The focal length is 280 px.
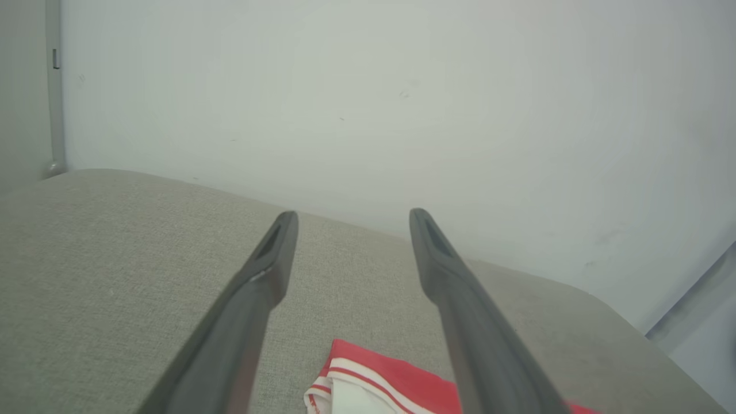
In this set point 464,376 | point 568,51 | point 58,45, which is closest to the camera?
point 464,376

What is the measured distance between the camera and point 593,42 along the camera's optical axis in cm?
60.9

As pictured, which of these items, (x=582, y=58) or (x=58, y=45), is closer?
(x=58, y=45)

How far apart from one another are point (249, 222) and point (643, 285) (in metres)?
1.288

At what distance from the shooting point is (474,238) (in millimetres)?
771

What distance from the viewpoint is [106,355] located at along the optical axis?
195 millimetres

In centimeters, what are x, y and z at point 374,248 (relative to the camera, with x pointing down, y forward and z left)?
(8.7, 46.2, -1.4)

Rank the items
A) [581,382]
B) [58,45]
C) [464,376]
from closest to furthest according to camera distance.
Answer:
[464,376] < [581,382] < [58,45]

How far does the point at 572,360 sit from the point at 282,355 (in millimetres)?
385

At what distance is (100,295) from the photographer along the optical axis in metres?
0.232

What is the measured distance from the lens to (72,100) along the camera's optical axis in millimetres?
551

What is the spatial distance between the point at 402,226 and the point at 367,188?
5.55 inches

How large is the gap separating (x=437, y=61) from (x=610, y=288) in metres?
0.966

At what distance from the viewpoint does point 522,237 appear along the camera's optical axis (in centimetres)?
79.1

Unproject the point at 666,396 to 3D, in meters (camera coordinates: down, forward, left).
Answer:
(0.290, 0.370, -0.432)

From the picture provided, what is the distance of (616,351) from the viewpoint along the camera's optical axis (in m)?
0.435

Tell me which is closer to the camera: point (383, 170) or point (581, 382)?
point (581, 382)

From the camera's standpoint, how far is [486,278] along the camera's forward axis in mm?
508

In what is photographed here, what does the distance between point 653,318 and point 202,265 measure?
1.527 meters

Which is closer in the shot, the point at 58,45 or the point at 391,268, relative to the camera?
the point at 391,268

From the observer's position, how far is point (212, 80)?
55.7 cm

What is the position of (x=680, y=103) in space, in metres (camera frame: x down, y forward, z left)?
(-0.239, 0.692, -0.821)

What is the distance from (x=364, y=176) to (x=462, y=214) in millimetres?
281
